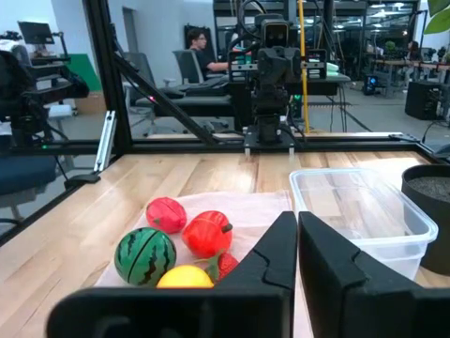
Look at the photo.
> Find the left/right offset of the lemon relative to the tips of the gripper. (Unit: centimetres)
9.0 cm left
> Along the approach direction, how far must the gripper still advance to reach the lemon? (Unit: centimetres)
13.6 cm
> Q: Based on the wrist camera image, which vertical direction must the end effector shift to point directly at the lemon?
Down
